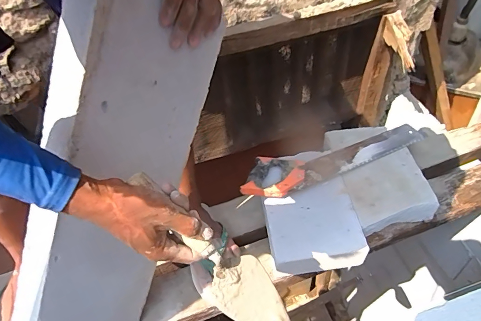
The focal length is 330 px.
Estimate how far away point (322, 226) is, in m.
0.73
